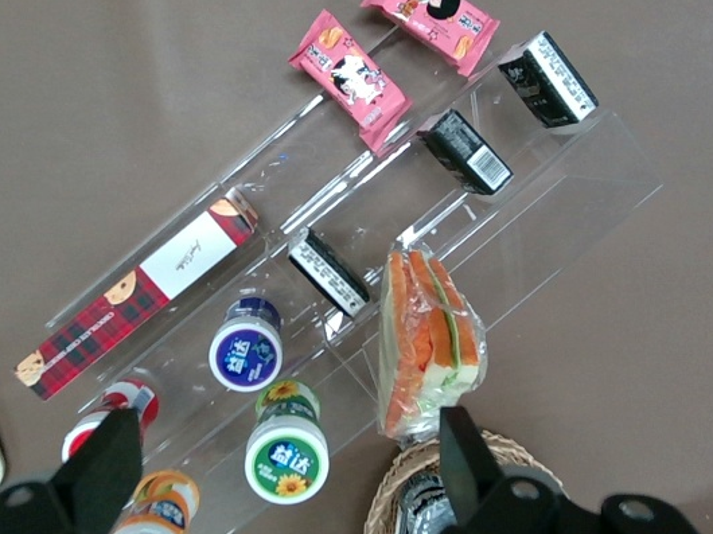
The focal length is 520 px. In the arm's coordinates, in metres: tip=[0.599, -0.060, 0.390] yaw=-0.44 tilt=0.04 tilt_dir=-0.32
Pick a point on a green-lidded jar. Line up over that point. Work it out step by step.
Green-lidded jar: pixel (287, 462)
Going straight down, the gripper lands at: (304, 262)
Offset right in the image ≈ -0.014 m
Offset up in the image ≈ -0.116 m
Image right, in the arm's axes = (cos(yaw), sin(yaw)) = (cos(-0.44), sin(-0.44)) = (0.905, -0.426)
Image up, in the arm's axes = (-sin(yaw), cos(yaw)) = (0.426, 0.905)
Move = offset right × image right + offset up × image up = -0.014 × (0.905, -0.426) + (-0.116) × (0.426, 0.905) = (-0.062, -0.099) m
Target = tip + move = (0.599, -0.060) + (-0.062, -0.099) = (0.537, -0.159) m
Length of the move = √((-0.062)² + (-0.099)²) = 0.117 m
Lined up before the move (within 0.02 m)? 0.117 ≥ 0.02, so no
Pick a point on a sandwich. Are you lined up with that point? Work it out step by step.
Sandwich: pixel (429, 336)
Going straight down, the gripper lands at: (304, 262)
Offset right in the image ≈ 0.078 m
Offset up in the image ≈ -0.032 m
Image right, in the arm's axes = (cos(yaw), sin(yaw)) = (cos(-0.44), sin(-0.44)) = (0.905, -0.426)
Image up, in the arm's axes = (-sin(yaw), cos(yaw)) = (0.426, 0.905)
Move = offset right × image right + offset up × image up = 0.078 × (0.905, -0.426) + (-0.032) × (0.426, 0.905) = (0.057, -0.062) m
Target = tip + move = (0.599, -0.060) + (0.057, -0.062) = (0.656, -0.122) m
Length of the move = √(0.057² + (-0.062)²) = 0.084 m
Lined up (within 0.02 m)? 0.084 ≥ 0.02, so no
